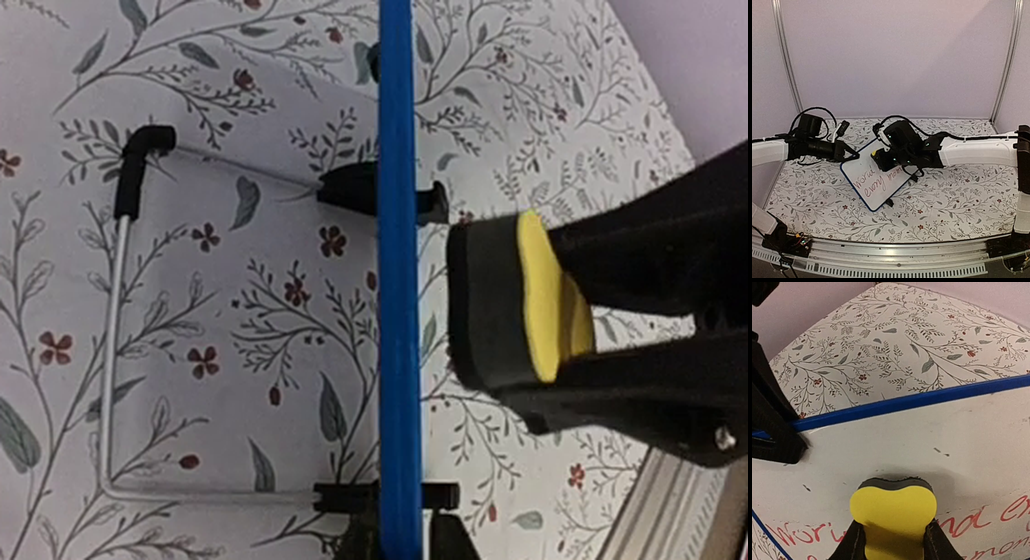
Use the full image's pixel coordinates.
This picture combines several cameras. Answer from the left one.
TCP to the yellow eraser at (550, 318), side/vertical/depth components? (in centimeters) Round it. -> 3 cm right, 1 cm up and 5 cm forward to reach the yellow eraser at (550, 318).
